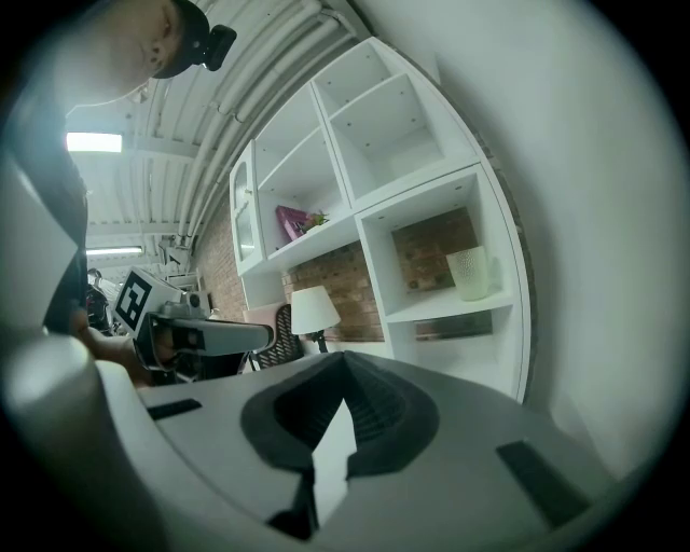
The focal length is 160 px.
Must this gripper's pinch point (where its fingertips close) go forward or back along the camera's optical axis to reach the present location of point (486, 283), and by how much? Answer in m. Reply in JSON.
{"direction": "forward", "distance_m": 0.150}

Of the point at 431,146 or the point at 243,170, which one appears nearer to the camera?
the point at 431,146

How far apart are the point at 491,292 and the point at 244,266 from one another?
88.3cm

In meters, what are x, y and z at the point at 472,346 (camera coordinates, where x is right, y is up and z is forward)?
(0.403, -0.232, 0.413)

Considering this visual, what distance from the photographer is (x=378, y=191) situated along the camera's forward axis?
0.32m

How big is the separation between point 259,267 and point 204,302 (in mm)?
2452

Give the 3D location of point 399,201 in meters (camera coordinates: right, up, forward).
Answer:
(0.110, 0.148, 0.306)

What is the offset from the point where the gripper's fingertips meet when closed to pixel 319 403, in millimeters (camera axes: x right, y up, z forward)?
(-7, -19, -31)

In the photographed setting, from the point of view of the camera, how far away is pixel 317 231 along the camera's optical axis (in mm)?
431

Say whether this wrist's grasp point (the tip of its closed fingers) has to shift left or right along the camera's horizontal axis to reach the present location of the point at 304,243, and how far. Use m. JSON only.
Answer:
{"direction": "left", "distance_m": 0.120}

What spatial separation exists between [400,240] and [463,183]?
357 millimetres

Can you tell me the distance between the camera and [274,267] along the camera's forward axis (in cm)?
76.6

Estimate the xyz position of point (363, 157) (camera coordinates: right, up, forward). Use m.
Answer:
(0.068, 0.426, 0.523)

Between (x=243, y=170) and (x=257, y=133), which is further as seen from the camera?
(x=257, y=133)

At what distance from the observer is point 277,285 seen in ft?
2.95

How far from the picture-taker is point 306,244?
20.13 inches

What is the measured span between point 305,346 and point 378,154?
3.214 feet

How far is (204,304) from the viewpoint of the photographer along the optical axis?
2.13 m

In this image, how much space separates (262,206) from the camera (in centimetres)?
61.7

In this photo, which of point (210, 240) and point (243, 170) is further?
point (210, 240)

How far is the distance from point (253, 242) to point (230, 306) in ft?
5.18

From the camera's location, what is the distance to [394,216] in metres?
0.39

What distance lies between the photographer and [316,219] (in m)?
0.61

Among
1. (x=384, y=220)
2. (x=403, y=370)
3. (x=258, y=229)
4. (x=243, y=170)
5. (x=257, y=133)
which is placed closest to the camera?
(x=403, y=370)

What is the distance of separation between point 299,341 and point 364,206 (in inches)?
30.70

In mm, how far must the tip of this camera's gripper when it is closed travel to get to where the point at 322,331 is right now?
613

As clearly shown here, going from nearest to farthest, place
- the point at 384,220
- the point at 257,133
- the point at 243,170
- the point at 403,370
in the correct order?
the point at 403,370
the point at 384,220
the point at 243,170
the point at 257,133
